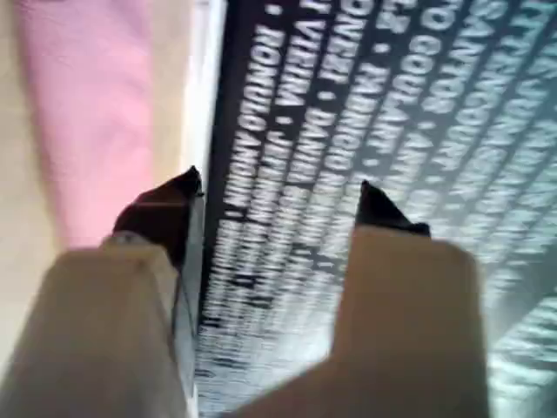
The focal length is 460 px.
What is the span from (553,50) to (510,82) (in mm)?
51

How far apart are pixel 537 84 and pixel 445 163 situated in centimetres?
14.2

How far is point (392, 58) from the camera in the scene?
1.787 ft

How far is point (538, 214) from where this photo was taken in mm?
636

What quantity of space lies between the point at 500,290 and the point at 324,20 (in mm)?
525

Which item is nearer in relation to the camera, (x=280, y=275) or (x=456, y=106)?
(x=456, y=106)

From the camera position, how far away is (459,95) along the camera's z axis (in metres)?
0.555

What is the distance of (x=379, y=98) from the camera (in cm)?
58.1

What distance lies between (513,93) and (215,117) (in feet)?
1.257

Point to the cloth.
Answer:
(88,114)

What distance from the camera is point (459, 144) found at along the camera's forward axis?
23.46 inches

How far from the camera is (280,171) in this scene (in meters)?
0.696

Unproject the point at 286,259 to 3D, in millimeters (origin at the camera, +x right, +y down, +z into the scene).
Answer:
(50, 79, 828)

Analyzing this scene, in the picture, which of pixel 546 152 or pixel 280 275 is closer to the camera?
pixel 546 152

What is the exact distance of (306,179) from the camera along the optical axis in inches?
27.31

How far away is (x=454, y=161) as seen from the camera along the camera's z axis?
2.012 feet

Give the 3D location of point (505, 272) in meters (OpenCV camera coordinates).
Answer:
(0.391, 0.089, 0.721)
